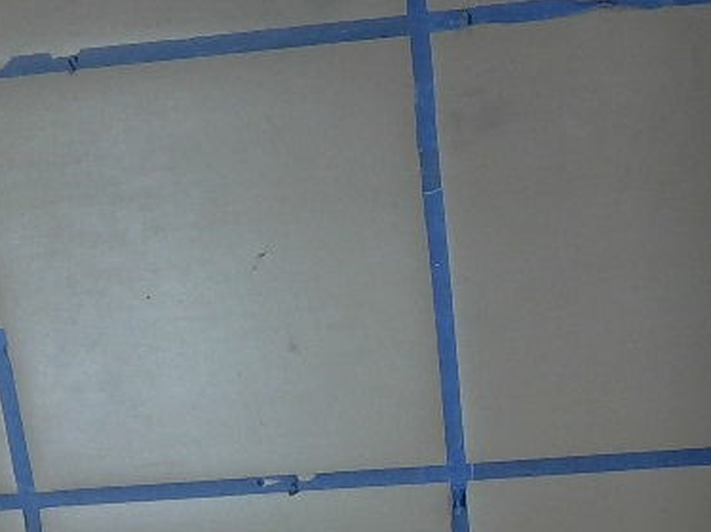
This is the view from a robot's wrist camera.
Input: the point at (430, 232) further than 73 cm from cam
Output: No.
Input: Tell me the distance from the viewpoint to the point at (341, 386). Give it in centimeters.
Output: Around 48.2 cm.
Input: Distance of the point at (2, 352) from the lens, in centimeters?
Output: Around 50.7 cm.
